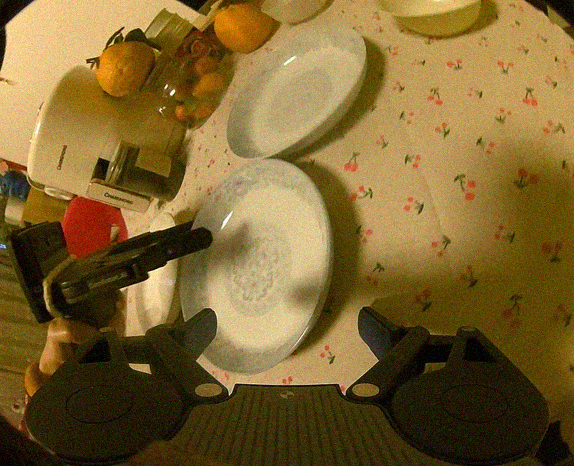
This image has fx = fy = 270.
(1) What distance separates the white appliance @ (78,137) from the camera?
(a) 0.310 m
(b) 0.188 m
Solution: (a)
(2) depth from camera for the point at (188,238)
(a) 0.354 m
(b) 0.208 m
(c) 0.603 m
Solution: (b)
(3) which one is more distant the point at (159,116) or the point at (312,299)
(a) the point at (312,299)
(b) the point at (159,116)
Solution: (b)
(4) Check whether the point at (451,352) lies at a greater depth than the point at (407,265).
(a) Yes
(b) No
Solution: (b)
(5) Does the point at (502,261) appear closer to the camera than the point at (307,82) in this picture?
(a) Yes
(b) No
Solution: (a)
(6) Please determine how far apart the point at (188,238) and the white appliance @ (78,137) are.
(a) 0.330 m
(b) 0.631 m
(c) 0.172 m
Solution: (a)
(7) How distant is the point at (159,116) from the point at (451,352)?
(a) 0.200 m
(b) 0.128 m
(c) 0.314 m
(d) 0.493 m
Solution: (d)
